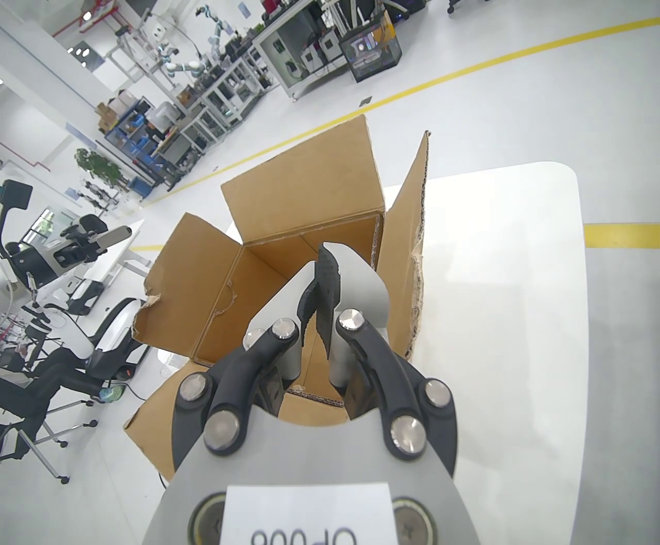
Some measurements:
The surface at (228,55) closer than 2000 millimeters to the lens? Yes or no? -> No
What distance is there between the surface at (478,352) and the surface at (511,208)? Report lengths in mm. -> 240 millimeters
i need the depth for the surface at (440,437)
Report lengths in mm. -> 59 millimeters
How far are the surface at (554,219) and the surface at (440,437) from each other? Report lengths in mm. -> 433 millimeters
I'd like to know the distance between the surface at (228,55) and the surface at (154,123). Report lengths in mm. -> 1737 millimeters
